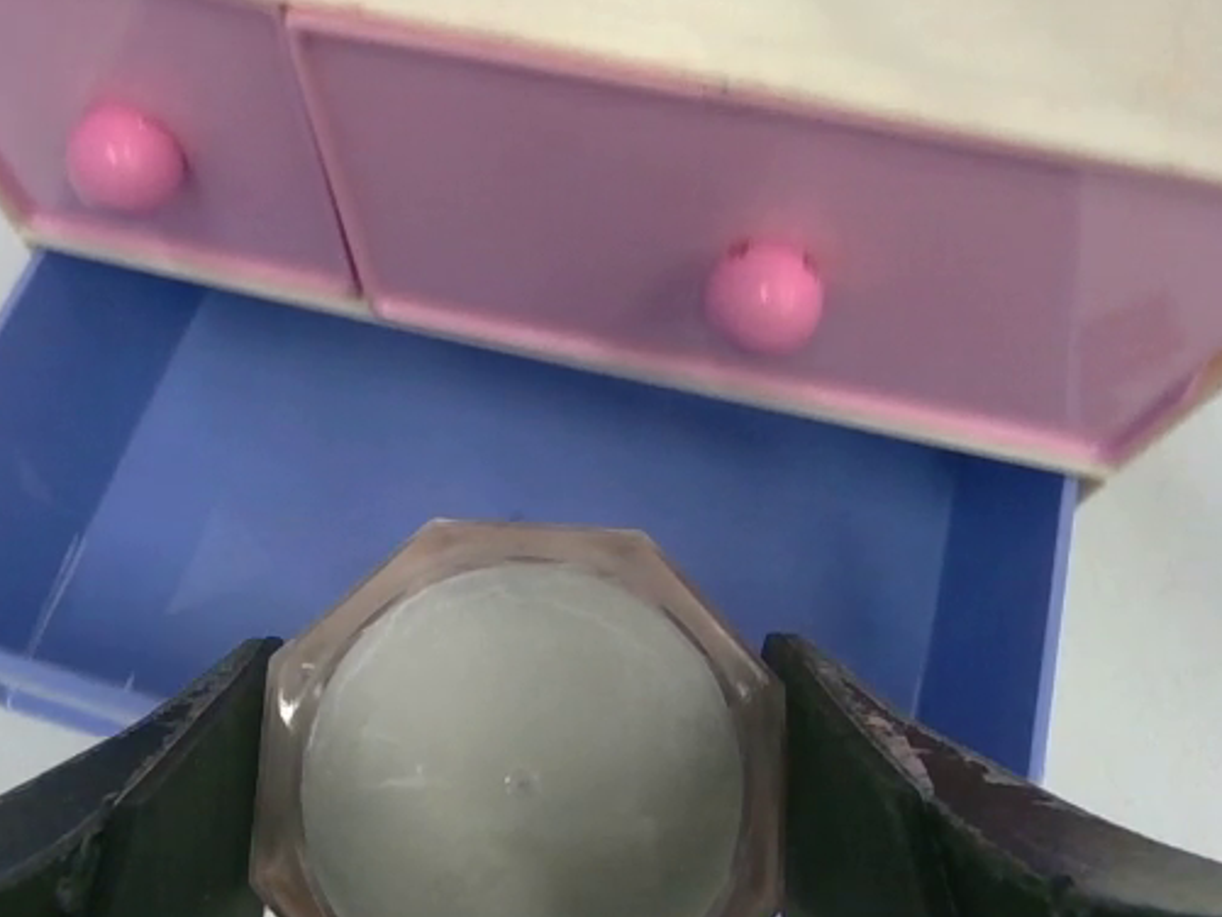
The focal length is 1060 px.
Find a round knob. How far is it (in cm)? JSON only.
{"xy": [125, 162], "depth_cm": 17.8}
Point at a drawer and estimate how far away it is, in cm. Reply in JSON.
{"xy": [967, 296], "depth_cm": 16.8}
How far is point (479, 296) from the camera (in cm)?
20.3
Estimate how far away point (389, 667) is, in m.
0.120
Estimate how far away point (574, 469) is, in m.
0.283
